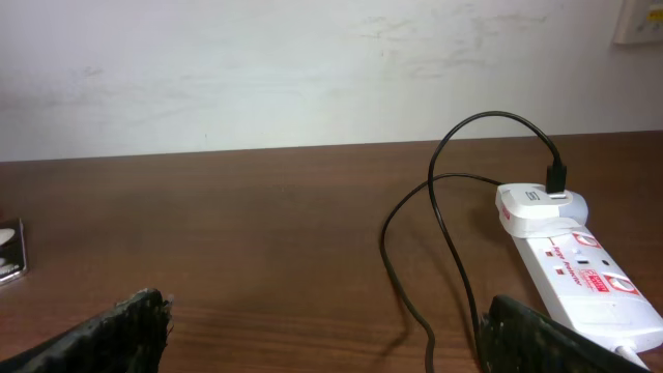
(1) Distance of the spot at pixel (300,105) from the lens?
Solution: 61.5 cm
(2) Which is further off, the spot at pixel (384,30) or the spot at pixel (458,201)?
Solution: the spot at pixel (384,30)
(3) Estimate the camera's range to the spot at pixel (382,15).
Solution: 52.8 cm
